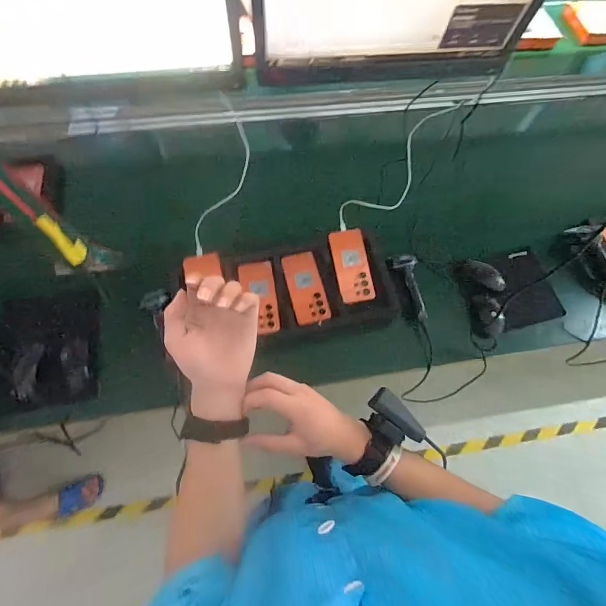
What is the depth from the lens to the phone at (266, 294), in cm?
78.8
